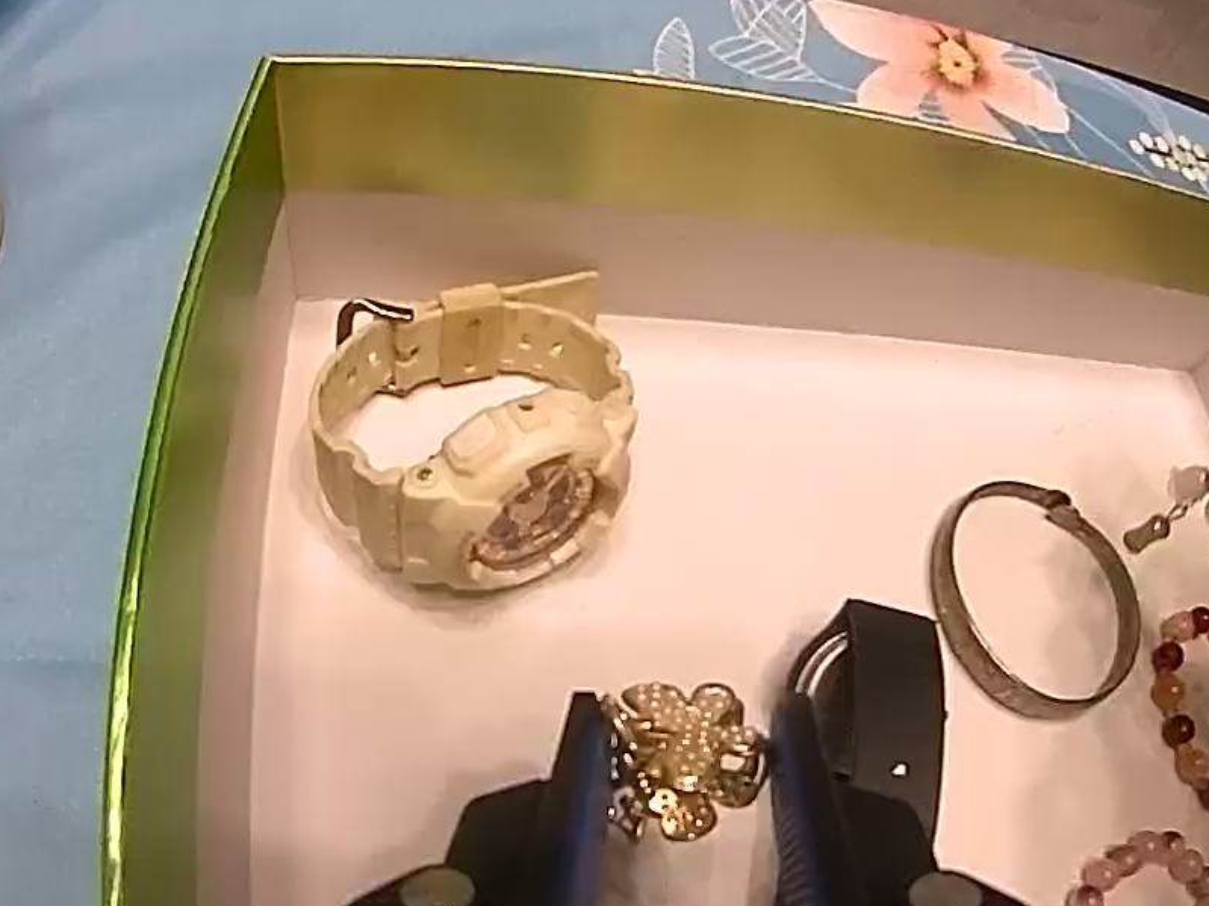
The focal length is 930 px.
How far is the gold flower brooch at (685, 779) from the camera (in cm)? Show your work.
Actual size ≈ 2.2 cm
Edges: (685, 687), (685, 843)
Apparent size = 843 − 687 = 156 px
Depth = focal length × actual size ÷ apparent size = 930 × 2.2 ÷ 156 = 13.1 cm
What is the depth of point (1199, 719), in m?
0.211
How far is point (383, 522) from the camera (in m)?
0.159
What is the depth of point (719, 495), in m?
0.208
